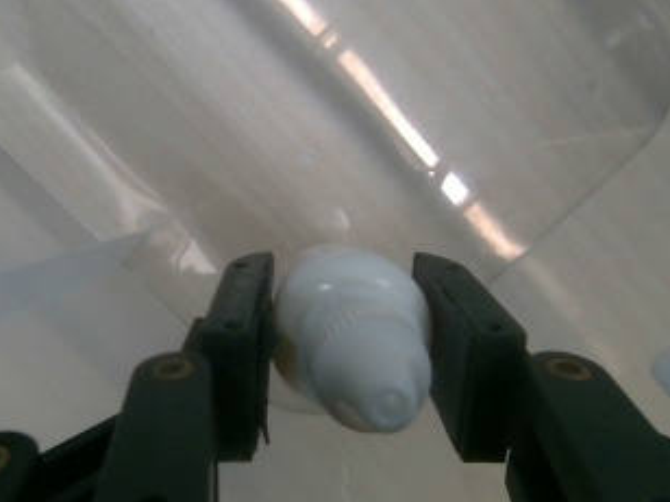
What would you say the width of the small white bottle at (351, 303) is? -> The breadth of the small white bottle at (351, 303) is about 1.0 inches.
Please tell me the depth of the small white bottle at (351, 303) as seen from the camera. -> In this image, the depth of the small white bottle at (351, 303) is roughly 3.1 inches.
